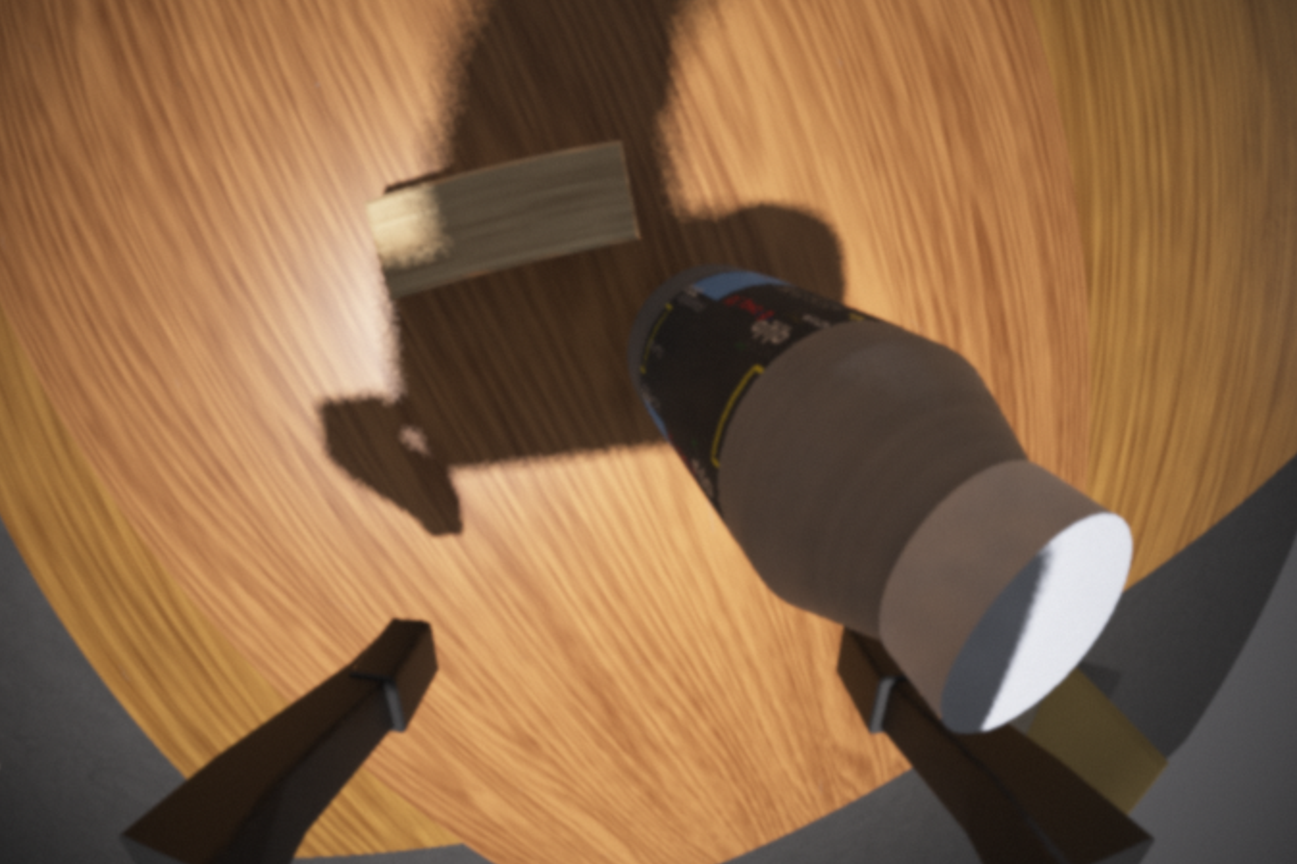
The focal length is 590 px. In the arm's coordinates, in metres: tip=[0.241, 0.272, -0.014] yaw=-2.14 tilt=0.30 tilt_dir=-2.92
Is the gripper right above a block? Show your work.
Block: at (503, 216)
Where the gripper would land: (595, 522)
Offset right in the image ≈ -0.021 m
Offset up in the image ≈ 0.084 m
Image right, in the arm's axes = (cos(yaw), sin(yaw)) = (cos(-2.14), sin(-2.14)) = (-0.539, -0.842)
Image up, in the arm's axes = (-sin(yaw), cos(yaw)) = (0.842, -0.539)
Move = offset right * image right + offset up * image up = -0.021 * (-0.539, -0.842) + 0.084 * (0.842, -0.539) = (0.082, -0.028) m
Target = tip + move = (0.241, 0.272) + (0.082, -0.028) = (0.323, 0.244) m
Length of the move = sqrt(0.082^2 + (-0.028)^2) = 0.087 m
Lined up (within 0.02 m)? 0.087 >= 0.02, so no
